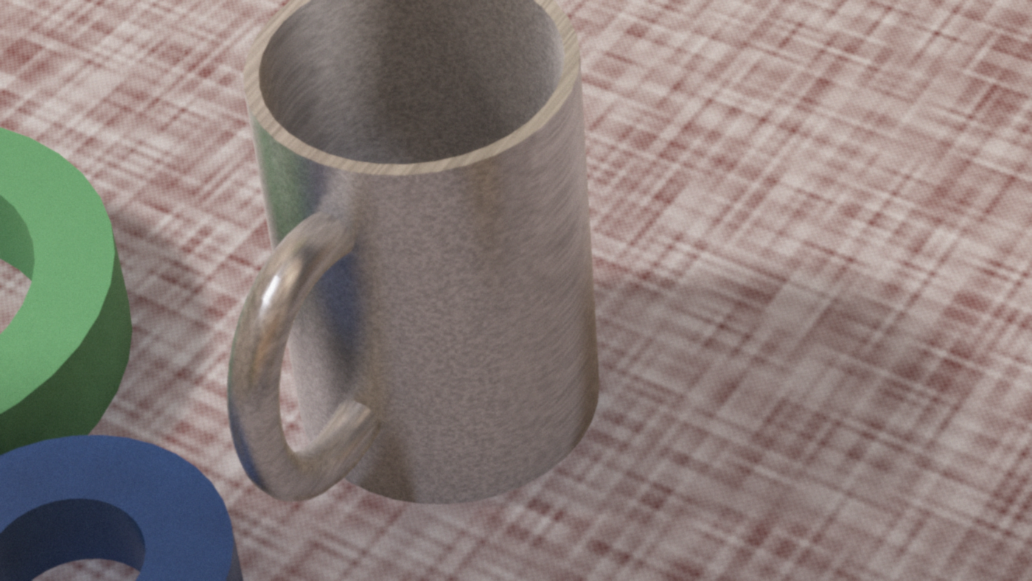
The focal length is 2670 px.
(1) Is the mug located at 418,256 nearer the camera than point 597,109, or is it the reverse?
Solution: The mug located at 418,256, it seems.
(2) How far away does point 223,413 sit from the point where this was shot?
Solution: Looks like 584 mm.
(3) Give an estimate of the distance between the mug located at 418,256 and point 321,206.
Solution: It comes to 21 mm.
(4) Tell me the distance from the camera to point 321,206.
Solution: Roughly 509 mm from the viewpoint.
(5) Tell me the distance from the viewpoint to point 94,524.
Solution: Approximately 548 mm.
(6) Work out how far point 392,195 is from the camera's viewpoint.
Solution: 500 mm.
(7) Estimate the camera's range to point 388,412.
Solution: It's 544 mm away.
(8) I'd like to know the distance between point 388,412 and point 399,407.
Solution: roughly 3 mm
